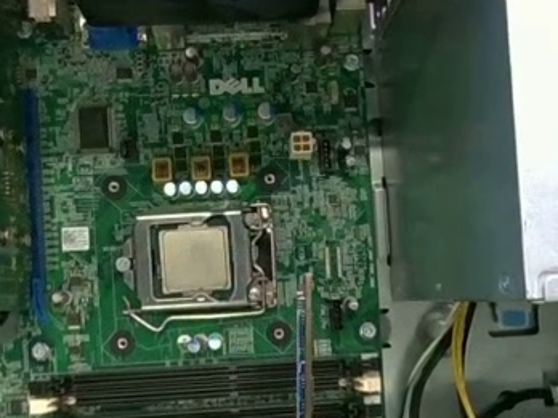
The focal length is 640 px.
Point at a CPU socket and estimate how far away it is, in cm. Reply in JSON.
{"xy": [194, 260], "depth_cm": 30.1}
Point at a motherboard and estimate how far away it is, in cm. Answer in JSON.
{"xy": [101, 207], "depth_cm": 30.5}
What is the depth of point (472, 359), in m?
0.32
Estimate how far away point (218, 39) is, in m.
0.31
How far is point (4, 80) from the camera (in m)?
0.27
